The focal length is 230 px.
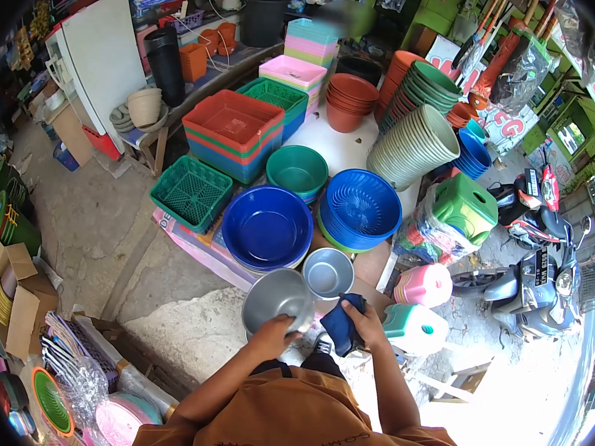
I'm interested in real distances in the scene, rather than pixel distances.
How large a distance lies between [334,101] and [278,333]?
1172mm

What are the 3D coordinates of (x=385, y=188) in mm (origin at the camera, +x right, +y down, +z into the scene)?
(373, -147, 918)

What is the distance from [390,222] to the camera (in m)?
0.894

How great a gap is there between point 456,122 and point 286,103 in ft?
3.226

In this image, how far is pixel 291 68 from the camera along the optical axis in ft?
3.955

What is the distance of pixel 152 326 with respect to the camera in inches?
43.50

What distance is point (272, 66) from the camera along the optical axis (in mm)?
1201

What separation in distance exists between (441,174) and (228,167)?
1135 millimetres

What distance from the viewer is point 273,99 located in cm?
114.1

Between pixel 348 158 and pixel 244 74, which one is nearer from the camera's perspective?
pixel 348 158

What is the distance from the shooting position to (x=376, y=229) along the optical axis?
923mm

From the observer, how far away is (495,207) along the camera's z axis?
0.619 meters

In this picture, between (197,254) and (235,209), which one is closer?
(235,209)

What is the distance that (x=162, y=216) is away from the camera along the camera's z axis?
99.8cm

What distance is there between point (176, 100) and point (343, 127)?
3.699 feet

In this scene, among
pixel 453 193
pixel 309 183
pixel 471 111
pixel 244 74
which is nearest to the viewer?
pixel 453 193

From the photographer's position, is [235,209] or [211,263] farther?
[211,263]

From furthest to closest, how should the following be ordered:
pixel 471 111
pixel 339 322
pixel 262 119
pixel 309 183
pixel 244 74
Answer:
pixel 244 74, pixel 471 111, pixel 309 183, pixel 262 119, pixel 339 322

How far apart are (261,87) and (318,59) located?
398 millimetres

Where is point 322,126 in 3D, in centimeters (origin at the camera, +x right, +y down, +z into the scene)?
(15.4, -61.2, 136.6)

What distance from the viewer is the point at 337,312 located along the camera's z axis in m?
0.453

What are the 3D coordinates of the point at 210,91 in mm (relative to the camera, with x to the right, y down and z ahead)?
(-671, -1004, 1454)

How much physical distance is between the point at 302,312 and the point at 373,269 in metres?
0.646
